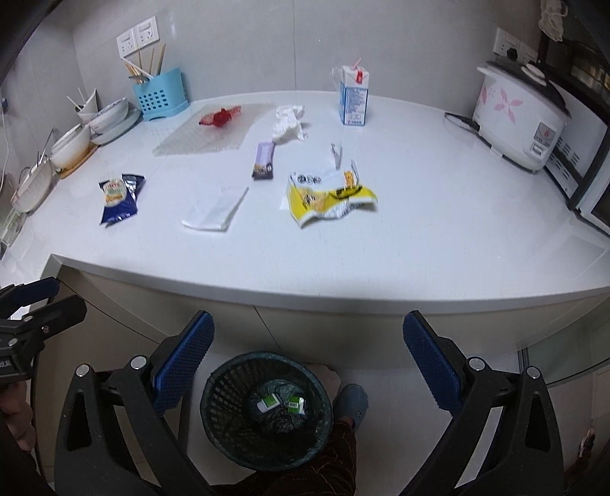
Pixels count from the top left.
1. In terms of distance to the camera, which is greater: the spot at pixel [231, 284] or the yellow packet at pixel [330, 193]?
the yellow packet at pixel [330, 193]
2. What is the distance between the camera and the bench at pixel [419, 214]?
10.1 inches
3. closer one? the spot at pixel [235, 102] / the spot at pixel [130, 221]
the spot at pixel [130, 221]
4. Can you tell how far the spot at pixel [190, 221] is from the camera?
9.9 inches
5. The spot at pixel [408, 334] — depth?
4.0 inches
